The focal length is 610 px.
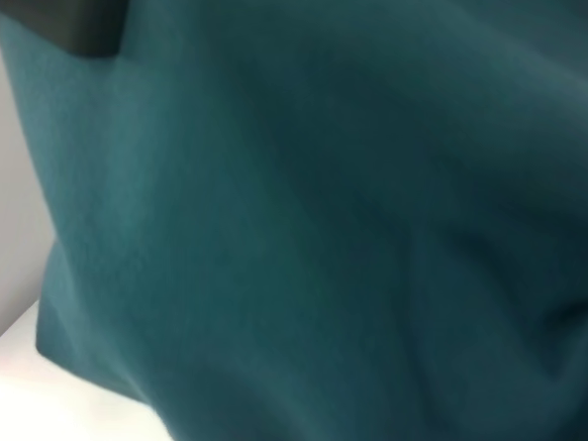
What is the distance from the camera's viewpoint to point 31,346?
56.5cm

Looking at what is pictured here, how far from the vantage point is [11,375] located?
21.61 inches

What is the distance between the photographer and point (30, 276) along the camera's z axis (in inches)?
24.72

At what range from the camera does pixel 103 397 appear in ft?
1.468

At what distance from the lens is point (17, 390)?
52.5 cm

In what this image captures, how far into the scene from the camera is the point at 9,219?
1.963 ft

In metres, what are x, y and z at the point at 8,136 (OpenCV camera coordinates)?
(-0.265, -0.078, 0.573)

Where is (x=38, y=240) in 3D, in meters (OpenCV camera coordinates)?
(-0.257, 0.020, 0.619)

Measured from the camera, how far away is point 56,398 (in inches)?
18.96

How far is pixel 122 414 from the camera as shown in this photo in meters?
0.420

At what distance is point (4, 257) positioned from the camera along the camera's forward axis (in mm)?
609
